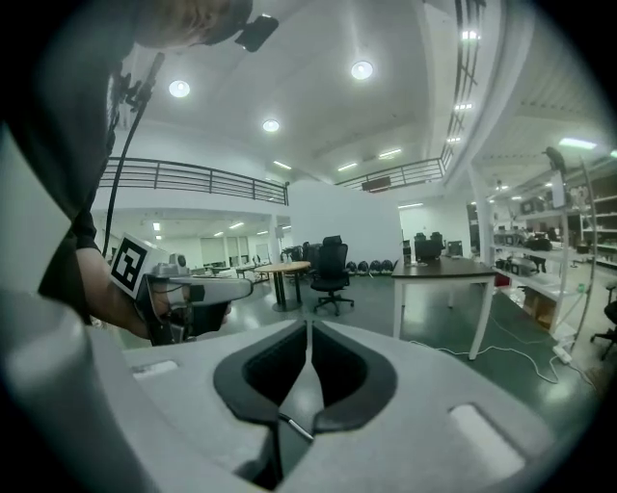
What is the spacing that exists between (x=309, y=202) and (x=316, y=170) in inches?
76.52

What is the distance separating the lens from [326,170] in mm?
6361

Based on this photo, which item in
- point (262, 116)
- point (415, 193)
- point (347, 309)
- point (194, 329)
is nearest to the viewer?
point (194, 329)

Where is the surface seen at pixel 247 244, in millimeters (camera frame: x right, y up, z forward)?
(-2645, 150, 5848)

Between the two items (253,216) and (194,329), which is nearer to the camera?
(194,329)

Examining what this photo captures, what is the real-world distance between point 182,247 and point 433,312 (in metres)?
6.993

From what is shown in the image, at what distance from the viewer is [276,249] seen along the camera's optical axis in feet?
18.656

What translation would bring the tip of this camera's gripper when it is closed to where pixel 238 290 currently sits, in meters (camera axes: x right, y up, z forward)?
(-0.070, 0.007, 0.037)

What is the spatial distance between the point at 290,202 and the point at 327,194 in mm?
1891

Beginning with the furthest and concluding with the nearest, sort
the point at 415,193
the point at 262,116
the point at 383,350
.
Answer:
the point at 415,193
the point at 262,116
the point at 383,350

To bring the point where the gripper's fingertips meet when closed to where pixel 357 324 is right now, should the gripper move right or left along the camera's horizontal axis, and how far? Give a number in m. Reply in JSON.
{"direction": "right", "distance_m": 0.661}

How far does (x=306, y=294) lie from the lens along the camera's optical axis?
3449 millimetres

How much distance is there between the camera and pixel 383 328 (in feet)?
5.181

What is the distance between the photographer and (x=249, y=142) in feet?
15.516

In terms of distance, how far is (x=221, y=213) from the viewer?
441.2cm

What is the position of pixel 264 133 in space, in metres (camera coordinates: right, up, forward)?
(-1.691, 4.281, 4.473)

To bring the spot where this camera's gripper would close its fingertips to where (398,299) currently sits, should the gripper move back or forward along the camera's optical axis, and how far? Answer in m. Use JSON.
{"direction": "forward", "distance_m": 0.958}

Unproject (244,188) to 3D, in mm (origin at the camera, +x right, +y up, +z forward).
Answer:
(-2519, 2290, 5080)

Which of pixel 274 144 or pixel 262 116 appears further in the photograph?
pixel 274 144

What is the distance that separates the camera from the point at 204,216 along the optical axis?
4.162 m

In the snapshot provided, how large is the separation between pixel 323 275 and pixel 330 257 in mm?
368

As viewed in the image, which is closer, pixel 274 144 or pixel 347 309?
pixel 347 309

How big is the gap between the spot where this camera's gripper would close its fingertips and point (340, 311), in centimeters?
249.2

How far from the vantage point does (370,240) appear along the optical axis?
462.3cm

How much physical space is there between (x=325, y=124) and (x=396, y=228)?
4511 mm

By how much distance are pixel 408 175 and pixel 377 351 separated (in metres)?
6.881

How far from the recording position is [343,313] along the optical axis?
2.225 m
